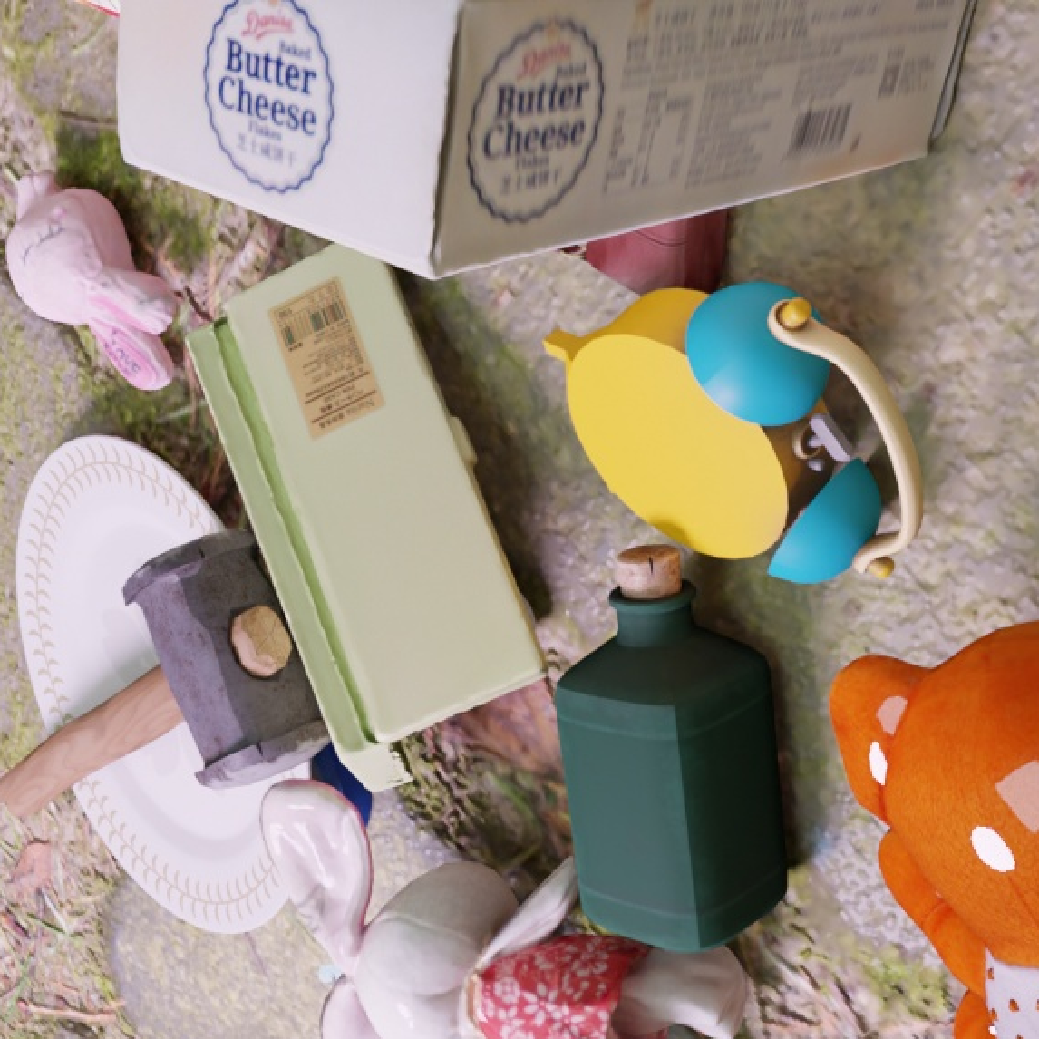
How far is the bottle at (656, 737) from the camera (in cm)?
56.5
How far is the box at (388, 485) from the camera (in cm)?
62.2
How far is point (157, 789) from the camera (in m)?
0.776
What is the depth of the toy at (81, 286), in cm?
72.2
